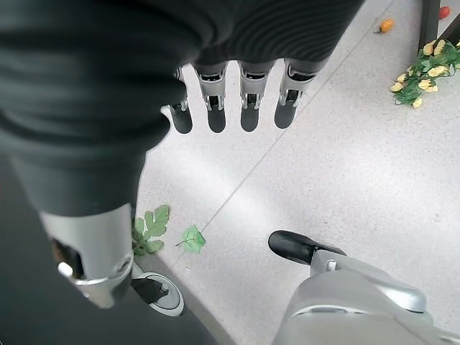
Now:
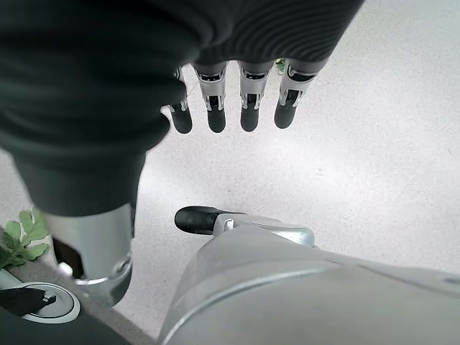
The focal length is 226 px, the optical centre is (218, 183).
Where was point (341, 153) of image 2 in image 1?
out of view
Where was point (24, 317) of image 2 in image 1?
[150, 305]
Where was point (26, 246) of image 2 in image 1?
[147, 240]
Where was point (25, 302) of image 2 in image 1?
[149, 291]
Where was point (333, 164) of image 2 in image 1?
[454, 212]
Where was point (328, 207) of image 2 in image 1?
[443, 259]
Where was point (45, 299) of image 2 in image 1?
[161, 290]
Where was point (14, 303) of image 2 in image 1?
[143, 291]
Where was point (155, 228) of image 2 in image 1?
[249, 246]
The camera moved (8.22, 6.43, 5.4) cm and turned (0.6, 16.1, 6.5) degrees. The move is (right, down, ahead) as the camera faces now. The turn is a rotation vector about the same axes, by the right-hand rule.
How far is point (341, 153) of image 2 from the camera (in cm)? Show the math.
Match in image 1: out of view, so can't triangulate
Depth by eye ≈ 56.3 cm
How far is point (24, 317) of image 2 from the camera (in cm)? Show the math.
Match in image 1: (150, 305)
Lens distortion: small
With the camera's turn undone = (150, 305) rotated by (-0.6, -16.1, -6.5) degrees = (89, 336)
Parallax in x = 89 − 24 = 65 px
Pixels from centre = 89 − 218 = -129 px
Depth = (focal length × move right − pixels from centre × move ahead) ÷ parallax = (226 × 8.22 − (-129) × 5.4) ÷ 65 = (1857.72 − (-696.6)) ÷ 65 = 2554.32 ÷ 65 = 39.3 cm
